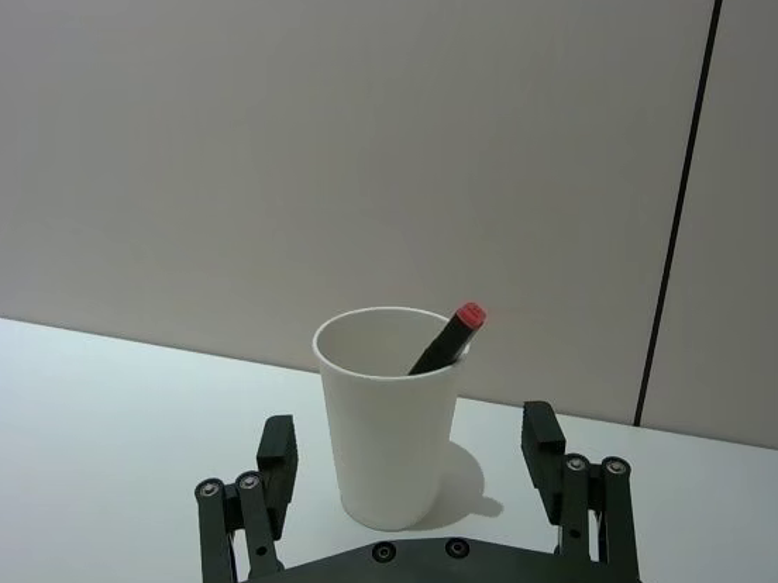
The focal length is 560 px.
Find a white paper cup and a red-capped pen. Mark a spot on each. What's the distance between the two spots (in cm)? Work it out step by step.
White paper cup: at (386, 418), depth ≈ 27.4 cm
Red-capped pen: at (447, 338), depth ≈ 27.2 cm
Offset across the image ≈ 5.0 cm
Depth offset = 27.4 - 27.2 = 0.2 cm
Straight-line distance = √(offset across the image² + depth offset²) = √(5.0² + 0.2²) = 5.0 cm
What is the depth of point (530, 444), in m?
0.156
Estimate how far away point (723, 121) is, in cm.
32.4
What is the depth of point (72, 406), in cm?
43.7
